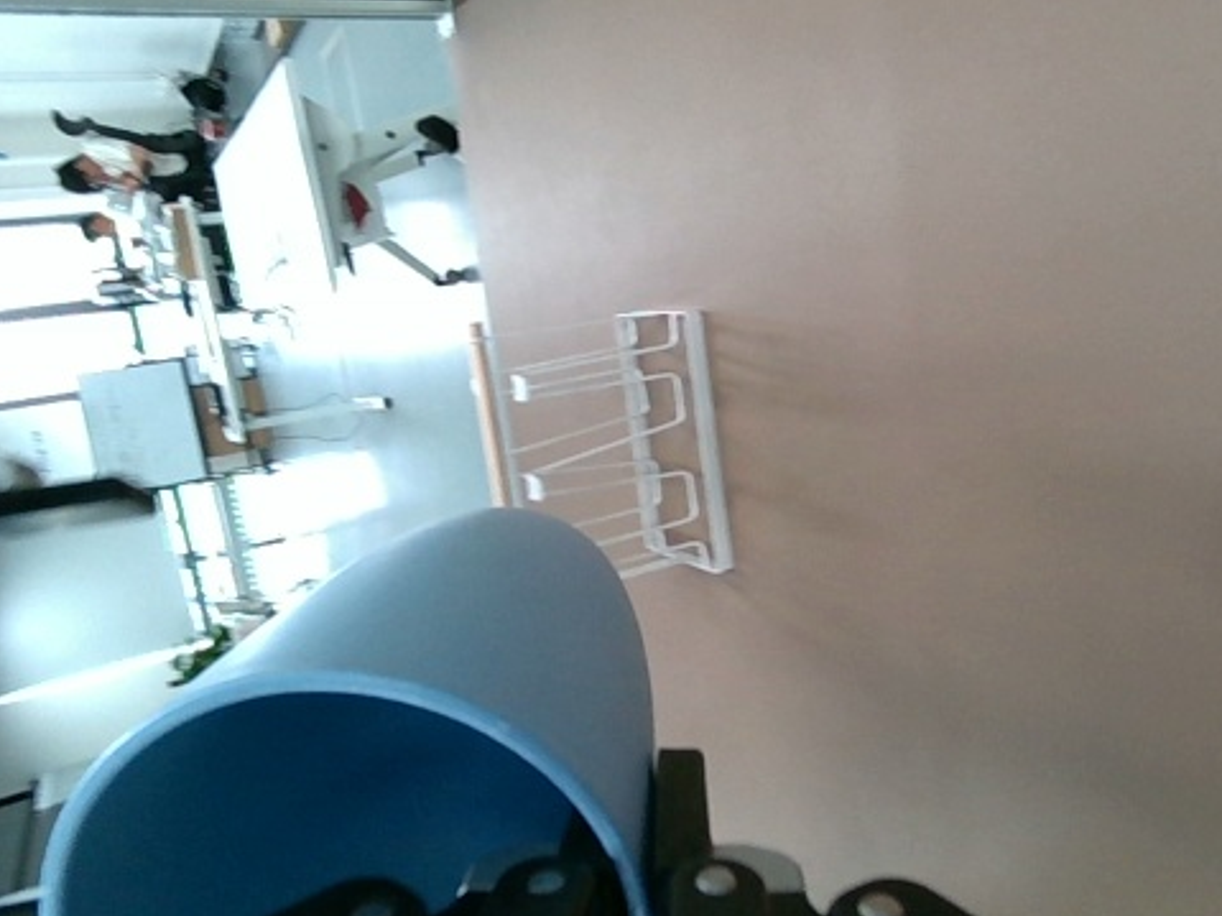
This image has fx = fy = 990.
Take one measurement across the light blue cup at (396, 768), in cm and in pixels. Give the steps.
True size ≈ 7.4 cm
Edges: (116, 745), (647, 790)
Size in pixels = √((647 - 116)² + (790 - 745)²) = 533 px
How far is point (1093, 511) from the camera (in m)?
0.53
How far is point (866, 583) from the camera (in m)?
0.71
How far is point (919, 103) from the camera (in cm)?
57.1
